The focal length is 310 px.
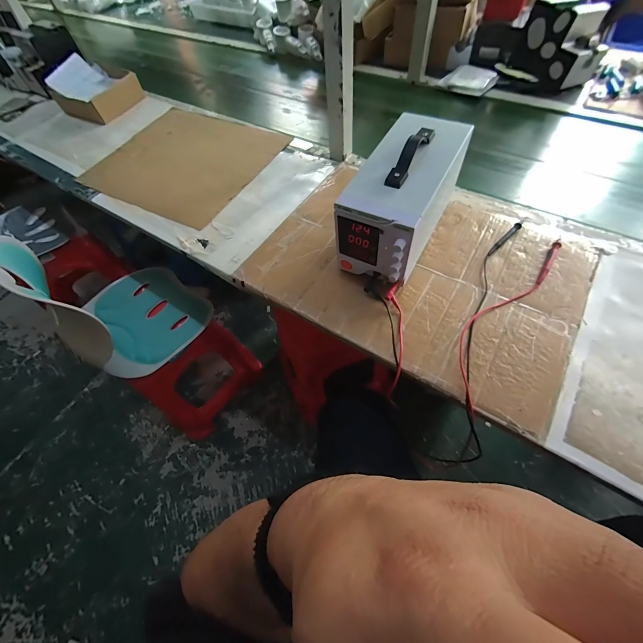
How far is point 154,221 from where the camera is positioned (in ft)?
2.244

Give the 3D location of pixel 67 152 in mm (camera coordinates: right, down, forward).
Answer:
(-735, -489, 890)

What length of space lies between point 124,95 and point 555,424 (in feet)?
4.391

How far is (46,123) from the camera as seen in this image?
994 millimetres

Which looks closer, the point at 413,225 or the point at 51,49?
the point at 413,225

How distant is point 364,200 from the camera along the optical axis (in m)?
0.443

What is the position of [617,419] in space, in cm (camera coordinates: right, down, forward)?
(39.5, 13.1, 41.1)

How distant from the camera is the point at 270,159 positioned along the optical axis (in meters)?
0.775

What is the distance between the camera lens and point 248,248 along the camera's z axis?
61.9 centimetres

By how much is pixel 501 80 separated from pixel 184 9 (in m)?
1.463

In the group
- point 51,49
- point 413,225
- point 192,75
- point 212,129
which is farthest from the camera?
point 192,75

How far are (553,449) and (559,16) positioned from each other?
102.9 centimetres

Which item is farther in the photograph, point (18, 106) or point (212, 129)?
point (18, 106)

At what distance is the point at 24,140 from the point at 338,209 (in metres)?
1.123

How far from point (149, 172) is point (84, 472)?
1.085m

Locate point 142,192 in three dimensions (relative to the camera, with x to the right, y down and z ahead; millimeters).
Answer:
(-428, -309, 738)

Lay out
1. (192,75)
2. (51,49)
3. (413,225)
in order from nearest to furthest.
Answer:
(413,225) → (51,49) → (192,75)

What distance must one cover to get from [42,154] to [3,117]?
0.333 m

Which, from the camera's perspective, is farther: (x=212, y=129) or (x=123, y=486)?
(x=123, y=486)

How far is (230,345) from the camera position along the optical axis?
106.8 centimetres

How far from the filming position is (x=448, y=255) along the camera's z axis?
1.869 feet

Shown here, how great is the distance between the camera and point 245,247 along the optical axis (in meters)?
0.621

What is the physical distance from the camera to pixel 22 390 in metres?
1.338
